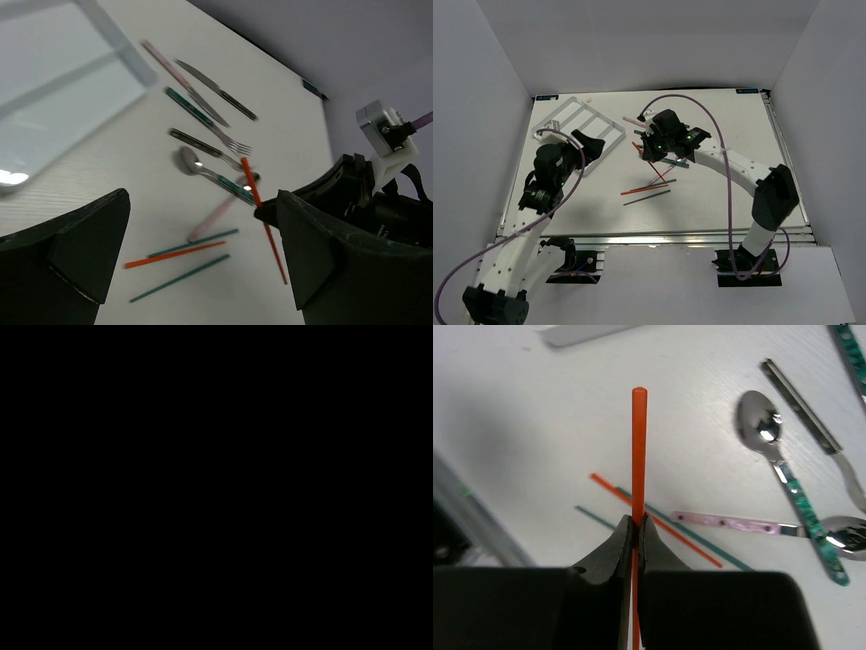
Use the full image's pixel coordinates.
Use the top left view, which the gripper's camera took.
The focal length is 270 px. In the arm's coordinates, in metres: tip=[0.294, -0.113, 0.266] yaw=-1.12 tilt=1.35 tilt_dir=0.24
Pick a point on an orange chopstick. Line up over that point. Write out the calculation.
Orange chopstick: pixel (176, 253)
Going straight down, the gripper lands at: (72, 235)
Offset right in the picture ≈ 0.154 m
Offset up in the picture ≈ -0.015 m
Picture right, in the arm's axes = (cos(yaw), sin(yaw)) = (cos(-1.12), sin(-1.12)) = (0.436, -0.900)
Picture up, in the arm's axes = (-sin(yaw), cos(yaw)) = (0.900, 0.436)
Move = offset right × picture right + offset up × picture up = 0.154 × (0.436, -0.900) + (-0.015) × (0.900, 0.436) = (0.054, -0.145) m
Goal = tip + move = (0.294, -0.113) + (0.054, -0.145) = (0.348, -0.258) m
Length of the move = √(0.054² + (-0.145)²) = 0.155 m
Lined up already (within 0.02 m)? 0.155 ≥ 0.02, so no
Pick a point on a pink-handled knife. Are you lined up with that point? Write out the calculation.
Pink-handled knife: pixel (166, 61)
Going straight down, the gripper lands at: (72, 235)
Offset right in the picture ≈ 0.099 m
Offset up in the picture ≈ 0.324 m
Picture right, in the arm's axes = (cos(yaw), sin(yaw)) = (cos(-1.12), sin(-1.12)) = (0.436, -0.900)
Picture up, in the arm's axes = (-sin(yaw), cos(yaw)) = (0.900, 0.436)
Move = offset right × picture right + offset up × picture up = 0.099 × (0.436, -0.900) + 0.324 × (0.900, 0.436) = (0.335, 0.052) m
Goal = tip + move = (0.294, -0.113) + (0.335, 0.052) = (0.629, -0.061) m
Length of the move = √(0.335² + 0.052²) = 0.339 m
Lined up (within 0.02 m)? 0.339 ≥ 0.02, so no
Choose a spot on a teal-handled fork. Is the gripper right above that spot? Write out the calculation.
Teal-handled fork: pixel (196, 111)
Going straight down, the gripper lands at: (72, 235)
Offset right in the picture ≈ 0.173 m
Offset up in the picture ≈ 0.244 m
Picture right, in the arm's axes = (cos(yaw), sin(yaw)) = (cos(-1.12), sin(-1.12)) = (0.436, -0.900)
Picture up, in the arm's axes = (-sin(yaw), cos(yaw)) = (0.900, 0.436)
Move = offset right × picture right + offset up × picture up = 0.173 × (0.436, -0.900) + 0.244 × (0.900, 0.436) = (0.295, -0.049) m
Goal = tip + move = (0.294, -0.113) + (0.295, -0.049) = (0.589, -0.162) m
Length of the move = √(0.295² + (-0.049)²) = 0.299 m
Lined up (within 0.02 m)? 0.299 ≥ 0.02, so no
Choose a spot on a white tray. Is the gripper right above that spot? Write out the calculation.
White tray: pixel (67, 81)
Going straight down, the gripper lands at: (72, 235)
Offset right in the picture ≈ -0.048 m
Offset up in the picture ≈ 0.204 m
Picture right, in the arm's axes = (cos(yaw), sin(yaw)) = (cos(-1.12), sin(-1.12)) = (0.436, -0.900)
Picture up, in the arm's axes = (-sin(yaw), cos(yaw)) = (0.900, 0.436)
Move = offset right × picture right + offset up × picture up = -0.048 × (0.436, -0.900) + 0.204 × (0.900, 0.436) = (0.163, 0.132) m
Goal = tip + move = (0.294, -0.113) + (0.163, 0.132) = (0.457, 0.019) m
Length of the move = √(0.163² + 0.132²) = 0.210 m
Lined up (within 0.02 m)? 0.210 ≥ 0.02, so no
